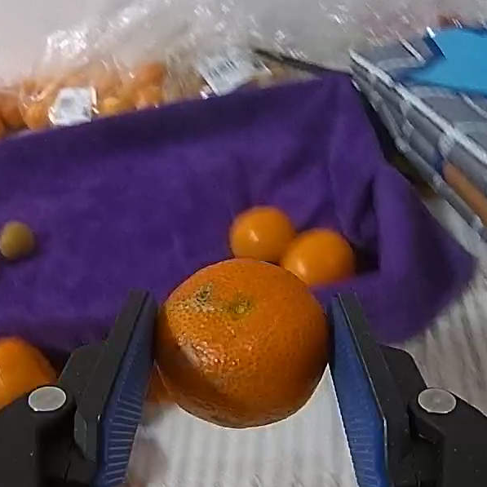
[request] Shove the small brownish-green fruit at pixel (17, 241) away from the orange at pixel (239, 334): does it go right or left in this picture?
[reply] Left
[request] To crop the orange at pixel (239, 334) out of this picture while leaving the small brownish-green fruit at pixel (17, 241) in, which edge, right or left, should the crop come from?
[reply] Right
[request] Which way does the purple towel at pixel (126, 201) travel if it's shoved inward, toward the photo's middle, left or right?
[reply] Right
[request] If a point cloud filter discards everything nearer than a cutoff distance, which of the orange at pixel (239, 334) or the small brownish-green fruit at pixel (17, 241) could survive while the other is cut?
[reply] The small brownish-green fruit
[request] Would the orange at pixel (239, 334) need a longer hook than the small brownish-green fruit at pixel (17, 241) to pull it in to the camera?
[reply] No
